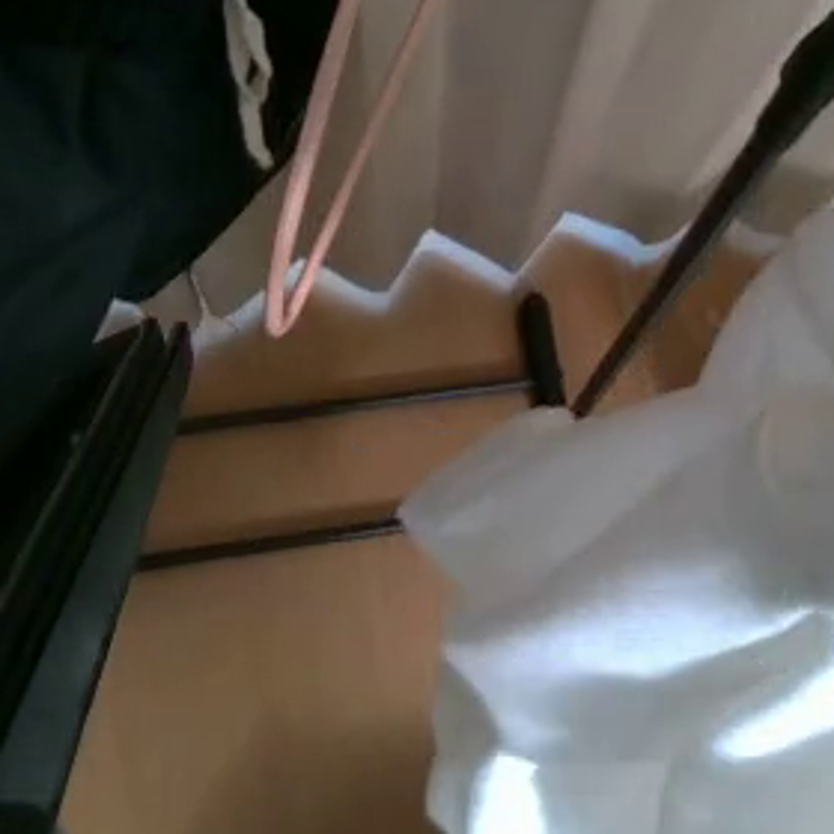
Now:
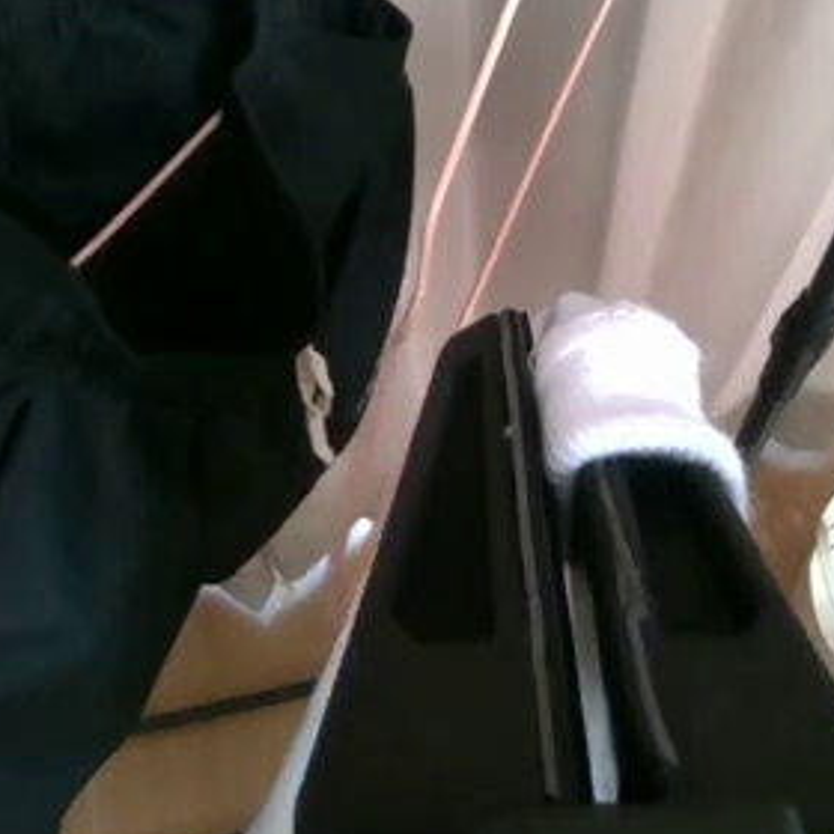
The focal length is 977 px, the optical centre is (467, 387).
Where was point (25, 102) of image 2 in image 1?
out of view
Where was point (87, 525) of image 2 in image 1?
out of view
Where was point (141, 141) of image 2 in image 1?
out of view
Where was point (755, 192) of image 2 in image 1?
out of view
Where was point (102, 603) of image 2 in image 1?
out of view
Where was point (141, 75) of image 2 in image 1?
out of view
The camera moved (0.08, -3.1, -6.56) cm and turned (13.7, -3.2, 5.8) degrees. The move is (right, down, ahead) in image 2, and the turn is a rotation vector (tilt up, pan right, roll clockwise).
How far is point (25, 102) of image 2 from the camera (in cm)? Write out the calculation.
In image 1: out of view, so can't triangulate
Depth ≈ 38.8 cm
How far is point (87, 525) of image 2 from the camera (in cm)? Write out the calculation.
In image 1: out of view, so can't triangulate
Depth ≈ 41.7 cm
